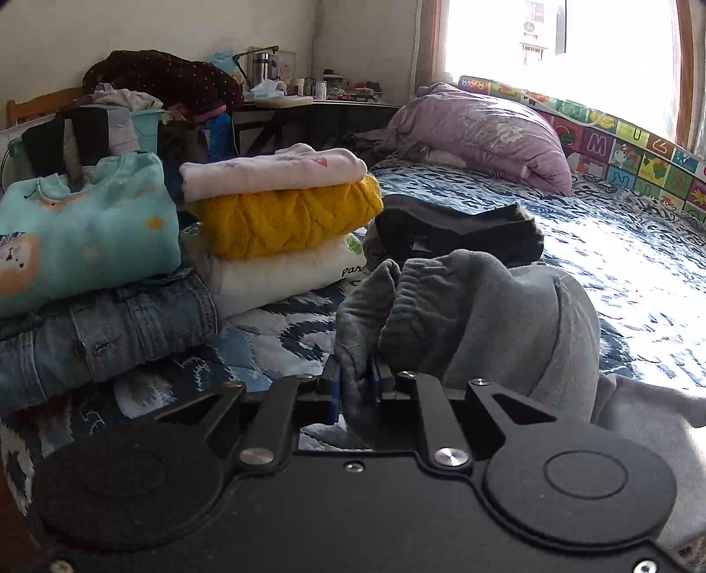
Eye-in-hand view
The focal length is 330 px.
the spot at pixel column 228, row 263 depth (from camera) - 10.7 in
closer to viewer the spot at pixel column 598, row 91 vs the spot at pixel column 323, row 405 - the spot at pixel column 323, row 405
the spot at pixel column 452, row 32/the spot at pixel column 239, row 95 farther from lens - the spot at pixel column 452, row 32
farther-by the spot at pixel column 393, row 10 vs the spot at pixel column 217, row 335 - 44.5 in
